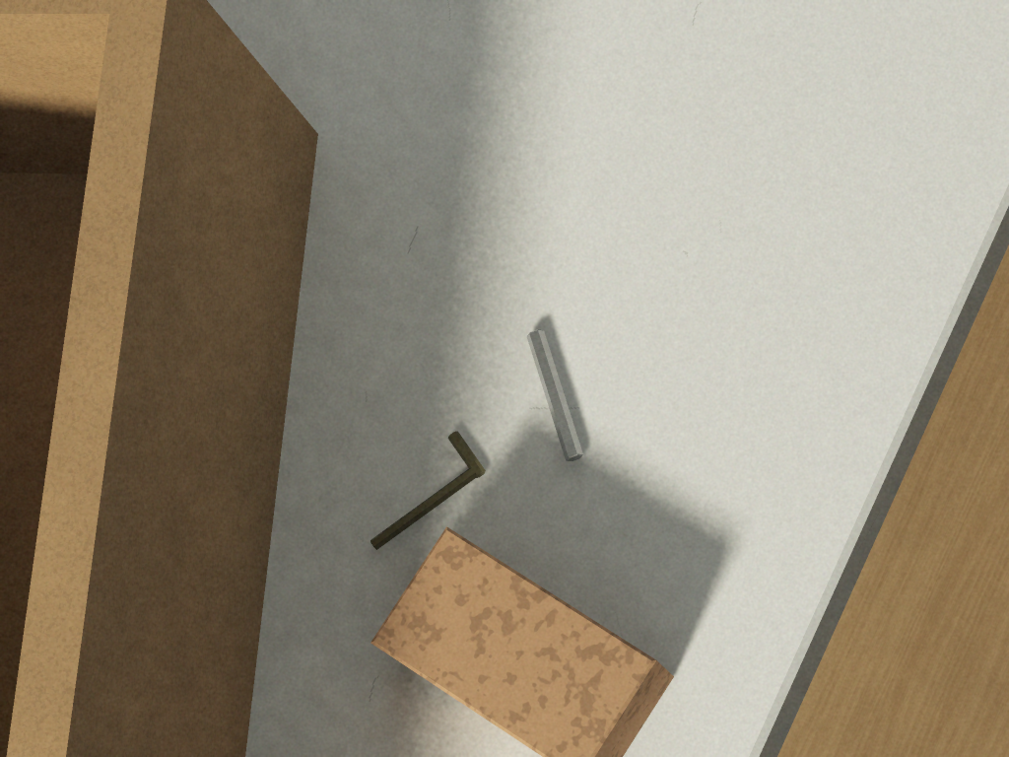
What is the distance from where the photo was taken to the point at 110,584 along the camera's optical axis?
599 millimetres

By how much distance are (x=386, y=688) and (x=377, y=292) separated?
109 mm

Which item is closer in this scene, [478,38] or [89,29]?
[89,29]

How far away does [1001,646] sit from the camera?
4.951 feet

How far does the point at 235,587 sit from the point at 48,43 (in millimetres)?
147

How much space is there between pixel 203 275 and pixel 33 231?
112 millimetres

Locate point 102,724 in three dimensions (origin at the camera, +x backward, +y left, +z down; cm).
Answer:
(-59.7, 9.1, 7.9)

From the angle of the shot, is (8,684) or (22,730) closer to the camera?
(22,730)

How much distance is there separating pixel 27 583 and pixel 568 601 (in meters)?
0.150

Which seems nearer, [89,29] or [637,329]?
[89,29]

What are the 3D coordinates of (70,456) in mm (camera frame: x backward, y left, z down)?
(-595, 98, 18)

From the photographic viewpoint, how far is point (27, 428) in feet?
2.391

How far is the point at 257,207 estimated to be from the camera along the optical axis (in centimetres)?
68.8

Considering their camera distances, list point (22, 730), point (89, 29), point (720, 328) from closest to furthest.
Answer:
1. point (22, 730)
2. point (89, 29)
3. point (720, 328)

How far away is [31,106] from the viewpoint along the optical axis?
2.275 feet

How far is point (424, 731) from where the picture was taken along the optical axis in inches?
26.94

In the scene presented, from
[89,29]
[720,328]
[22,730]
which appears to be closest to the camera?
[22,730]

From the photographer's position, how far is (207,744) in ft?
2.180

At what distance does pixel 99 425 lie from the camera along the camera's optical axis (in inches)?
23.45

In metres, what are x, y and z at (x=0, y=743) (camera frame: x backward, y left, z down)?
(-0.706, 0.135, 0.098)

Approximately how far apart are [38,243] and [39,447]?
0.195ft

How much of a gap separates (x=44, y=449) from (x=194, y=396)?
0.095 m

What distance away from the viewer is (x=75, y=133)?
71.1cm
